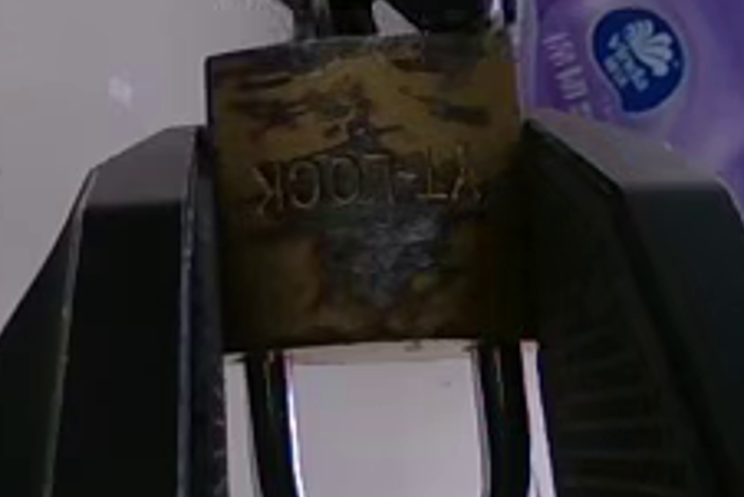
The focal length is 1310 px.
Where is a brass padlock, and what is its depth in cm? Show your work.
Pixel: (363, 149)
Endpoints: (360, 37), (373, 339)
Span in the image = √((373 - 360)² + (339 - 37)²) = 302 px
True span ≈ 2.3 cm
Distance = focal length · true span / span in the image = 1310 · 2.3 / 302 = 10.0 cm
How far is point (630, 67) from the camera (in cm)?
30.2
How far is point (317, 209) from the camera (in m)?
0.096
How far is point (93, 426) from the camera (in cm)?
6.7
